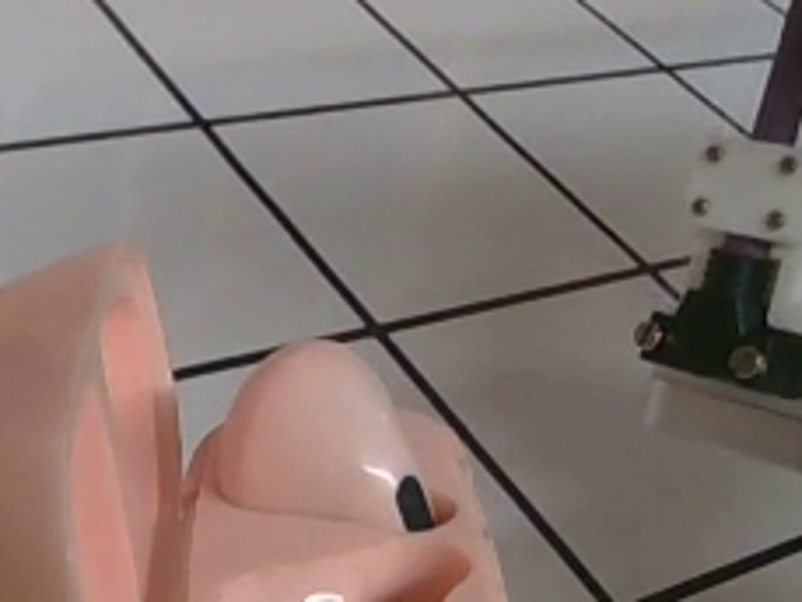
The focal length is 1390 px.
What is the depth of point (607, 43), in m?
0.529
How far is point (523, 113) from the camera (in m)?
0.473
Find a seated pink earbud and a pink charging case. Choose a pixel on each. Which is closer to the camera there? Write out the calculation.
Seated pink earbud: pixel (313, 446), depth: about 9.1 cm
Pink charging case: pixel (64, 586), depth: about 6.7 cm
Comparison: 6.7 < 9.1
Closer to the camera: pink charging case
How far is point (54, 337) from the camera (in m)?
0.079
